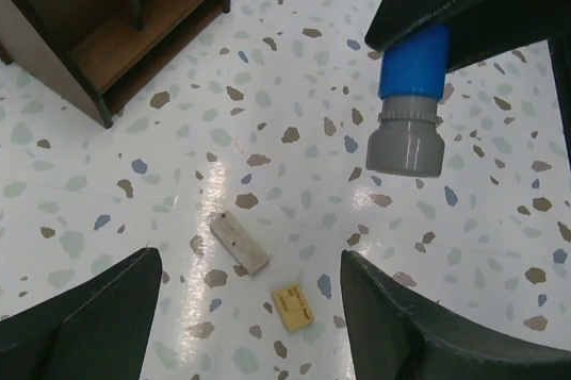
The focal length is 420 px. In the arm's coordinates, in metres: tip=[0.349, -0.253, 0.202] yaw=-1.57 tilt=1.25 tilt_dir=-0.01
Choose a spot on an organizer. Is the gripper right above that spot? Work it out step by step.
Organizer: at (98, 14)
Where the gripper would land: (245, 319)
Gap right in the picture ≈ -0.132 m
Gap up in the picture ≈ 0.240 m
Picture right, in the arm's axes = (cos(yaw), sin(yaw)) = (cos(-1.57), sin(-1.57)) = (0.001, -1.000)
Picture up, in the arm's axes = (-sin(yaw), cos(yaw)) = (1.000, 0.001)
Move = gap right * picture right + gap up * picture up = -0.132 * (0.001, -1.000) + 0.240 * (1.000, 0.001) = (0.240, 0.132) m
Target = tip + move = (0.349, -0.253) + (0.240, 0.132) = (0.589, -0.121) m
Distance to move = sqrt(0.240^2 + 0.132^2) = 0.274 m
Lined up (within 0.02 m)? 0.274 >= 0.02, so no
